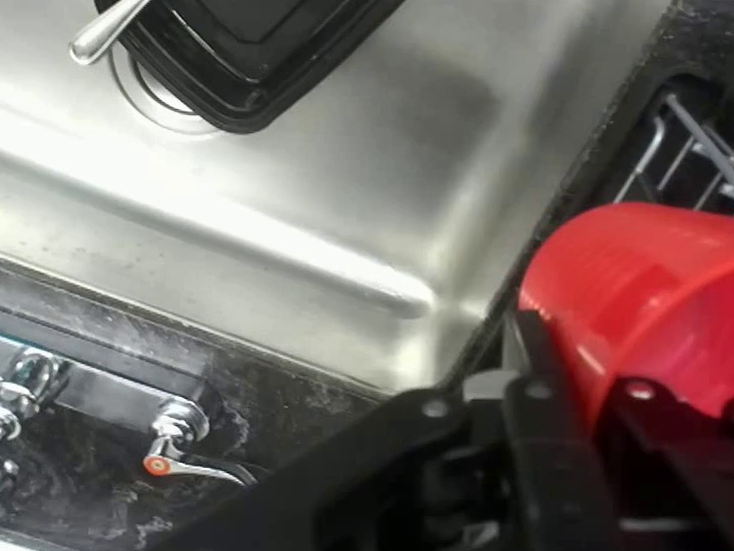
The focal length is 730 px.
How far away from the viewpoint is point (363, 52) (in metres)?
0.544

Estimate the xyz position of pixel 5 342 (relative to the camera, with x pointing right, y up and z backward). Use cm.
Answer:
(-25.2, -4.7, -53.5)

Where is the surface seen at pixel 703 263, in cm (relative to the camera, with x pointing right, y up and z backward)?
(6.0, 0.2, -12.7)

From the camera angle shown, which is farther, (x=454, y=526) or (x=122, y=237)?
(x=122, y=237)

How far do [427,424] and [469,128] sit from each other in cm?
47.3

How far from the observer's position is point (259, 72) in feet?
1.815

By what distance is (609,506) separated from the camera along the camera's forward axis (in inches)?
3.49

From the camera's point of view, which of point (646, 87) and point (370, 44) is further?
point (370, 44)

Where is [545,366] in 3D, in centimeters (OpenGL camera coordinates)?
(3.4, -1.7, -13.6)

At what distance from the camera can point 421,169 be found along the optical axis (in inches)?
23.07

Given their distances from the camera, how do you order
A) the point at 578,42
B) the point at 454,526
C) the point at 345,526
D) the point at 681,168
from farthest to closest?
the point at 578,42 > the point at 681,168 > the point at 454,526 > the point at 345,526

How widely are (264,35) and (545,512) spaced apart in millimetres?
513

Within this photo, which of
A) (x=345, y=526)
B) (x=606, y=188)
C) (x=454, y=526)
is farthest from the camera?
(x=606, y=188)

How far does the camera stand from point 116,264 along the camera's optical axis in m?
0.559

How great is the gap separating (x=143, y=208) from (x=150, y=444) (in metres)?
0.188

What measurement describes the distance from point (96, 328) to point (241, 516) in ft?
1.569

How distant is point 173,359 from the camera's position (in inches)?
21.58

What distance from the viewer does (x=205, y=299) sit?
0.565m

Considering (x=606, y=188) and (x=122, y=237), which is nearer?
(x=606, y=188)

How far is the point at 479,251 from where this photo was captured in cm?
59.1

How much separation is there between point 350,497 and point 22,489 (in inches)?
22.28

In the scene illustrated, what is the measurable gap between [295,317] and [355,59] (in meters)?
0.204

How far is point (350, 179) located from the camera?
0.600 m
